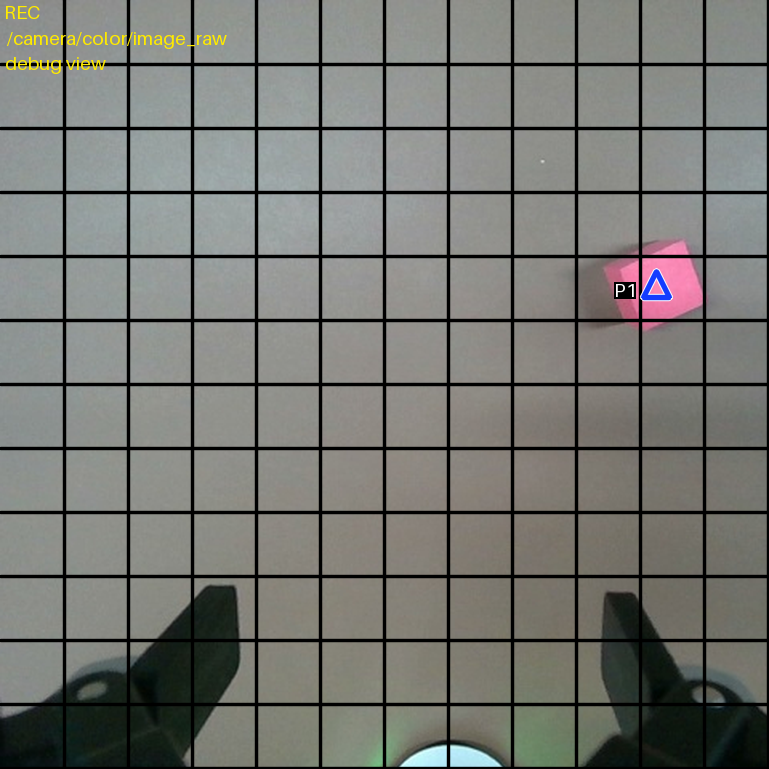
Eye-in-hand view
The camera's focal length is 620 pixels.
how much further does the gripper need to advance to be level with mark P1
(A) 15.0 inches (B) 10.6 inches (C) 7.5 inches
(A) 15.0 inches
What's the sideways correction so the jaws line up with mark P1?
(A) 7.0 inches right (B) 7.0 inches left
(A) 7.0 inches right
